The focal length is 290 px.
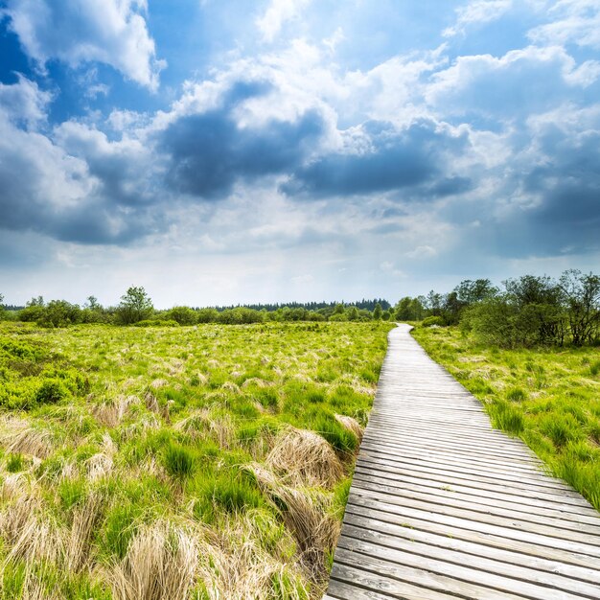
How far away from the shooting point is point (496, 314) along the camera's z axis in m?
20.2

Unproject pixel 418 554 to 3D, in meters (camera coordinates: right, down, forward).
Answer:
(1.12, 2.40, 2.76)

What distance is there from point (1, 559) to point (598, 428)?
878cm

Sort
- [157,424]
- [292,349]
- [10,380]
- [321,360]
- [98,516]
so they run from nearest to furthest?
[98,516] < [157,424] < [10,380] < [321,360] < [292,349]

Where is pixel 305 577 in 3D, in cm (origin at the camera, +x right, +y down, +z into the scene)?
(5, 261, 275)

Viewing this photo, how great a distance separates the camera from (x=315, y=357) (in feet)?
45.6

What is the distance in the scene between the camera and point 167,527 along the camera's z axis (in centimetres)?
283

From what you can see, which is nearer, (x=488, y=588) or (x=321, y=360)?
(x=488, y=588)

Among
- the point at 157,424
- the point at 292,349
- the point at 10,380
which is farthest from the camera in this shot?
the point at 292,349

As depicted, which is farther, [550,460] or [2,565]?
[550,460]

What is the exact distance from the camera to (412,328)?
4484 cm

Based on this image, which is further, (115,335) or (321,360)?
(115,335)

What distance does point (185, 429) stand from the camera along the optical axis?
224 inches

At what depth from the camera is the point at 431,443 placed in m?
5.26

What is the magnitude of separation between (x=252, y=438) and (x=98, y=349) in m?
15.2

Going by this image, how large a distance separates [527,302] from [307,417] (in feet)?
69.1

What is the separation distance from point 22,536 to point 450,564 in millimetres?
3967

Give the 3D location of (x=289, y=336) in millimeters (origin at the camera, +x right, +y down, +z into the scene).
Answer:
(-864, 3167, 25109)

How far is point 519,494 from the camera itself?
3.67m

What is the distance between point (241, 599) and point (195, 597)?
1.18 feet

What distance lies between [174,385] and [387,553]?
7462mm

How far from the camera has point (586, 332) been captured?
60.0 ft

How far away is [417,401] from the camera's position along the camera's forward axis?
7.84 meters
